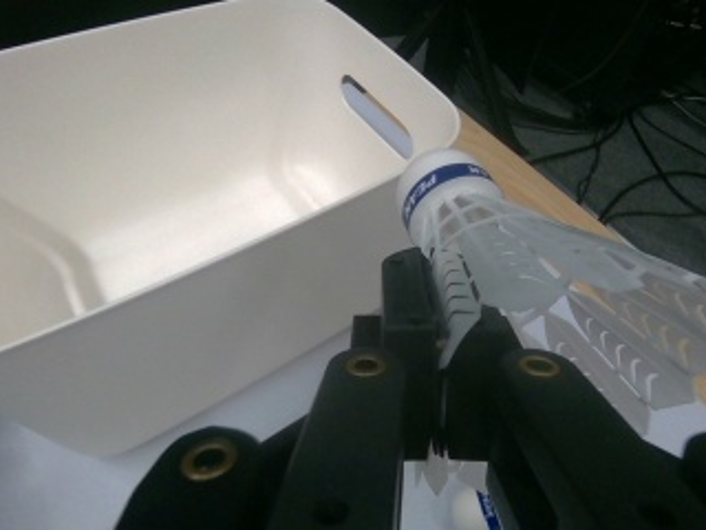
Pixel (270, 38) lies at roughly 33.6 centimetres from the camera.
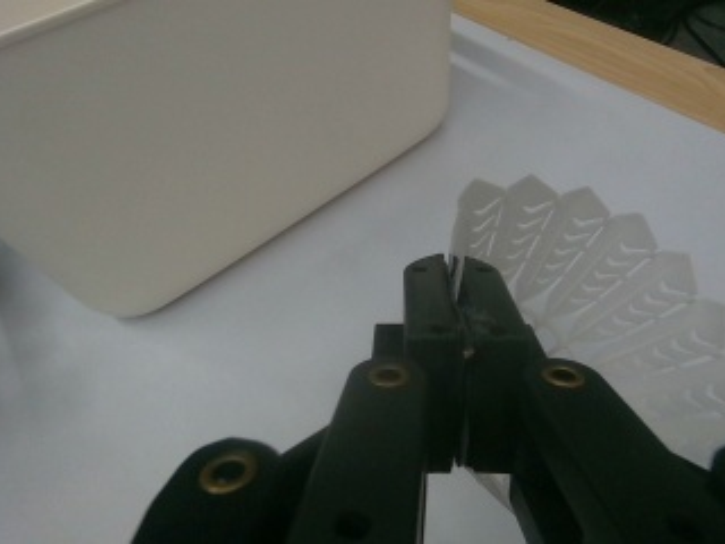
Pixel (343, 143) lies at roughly 26.2 centimetres from the camera.
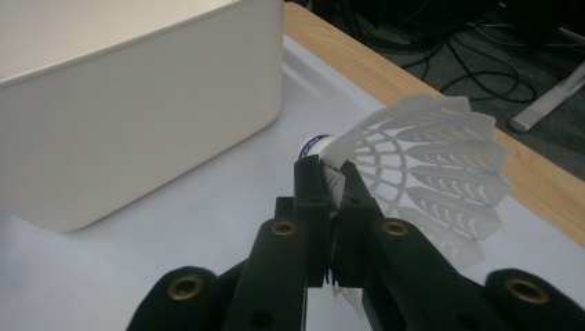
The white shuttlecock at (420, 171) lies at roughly 15.8 centimetres from the camera.
